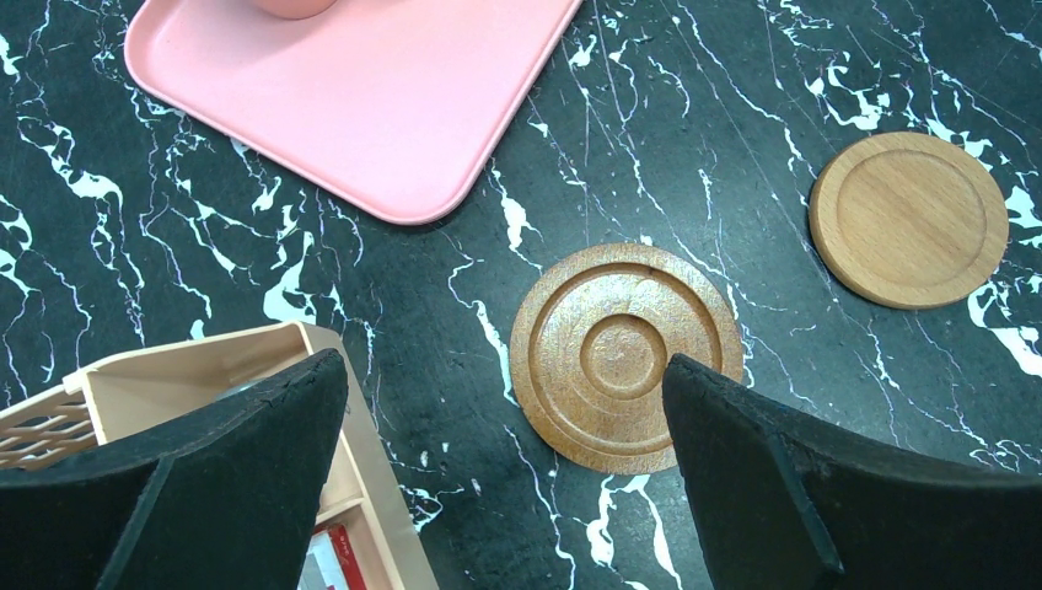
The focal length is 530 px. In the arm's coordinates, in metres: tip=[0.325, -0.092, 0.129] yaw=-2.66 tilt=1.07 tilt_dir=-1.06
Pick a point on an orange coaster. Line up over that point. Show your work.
Orange coaster: at (909, 218)
Where the gripper would land: (518, 380)
Error right in the image ≈ 0.191 m
Error up in the image ≈ 0.077 m
Image right, in the arm's axes = (cos(yaw), sin(yaw)) = (cos(-2.66), sin(-2.66)) = (-0.886, -0.463)
Image up, in the arm's axes = (-sin(yaw), cos(yaw)) = (0.463, -0.886)
Move = error right * image right + error up * image up = 0.191 * (-0.886, -0.463) + 0.077 * (0.463, -0.886) = (-0.134, -0.157) m
Goal = tip + move = (0.325, -0.092) + (-0.134, -0.157) = (0.191, -0.249) m
Distance to move = sqrt((-0.134)^2 + (-0.157)^2) = 0.206 m
Already lined up (within 0.02 m)? 0.206 >= 0.02, so no
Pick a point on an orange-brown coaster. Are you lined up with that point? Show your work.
Orange-brown coaster: at (623, 307)
Where the gripper would land: (518, 380)
Error right in the image ≈ 0.051 m
Error up in the image ≈ 0.034 m
Image right, in the arm's axes = (cos(yaw), sin(yaw)) = (cos(-2.66), sin(-2.66)) = (-0.886, -0.463)
Image up, in the arm's axes = (-sin(yaw), cos(yaw)) = (0.463, -0.886)
Move = error right * image right + error up * image up = 0.051 * (-0.886, -0.463) + 0.034 * (0.463, -0.886) = (-0.029, -0.054) m
Goal = tip + move = (0.325, -0.092) + (-0.029, -0.054) = (0.296, -0.146) m
Distance to move = sqrt((-0.029)^2 + (-0.054)^2) = 0.061 m
Lined up (within 0.02 m)? 0.061 >= 0.02, so no
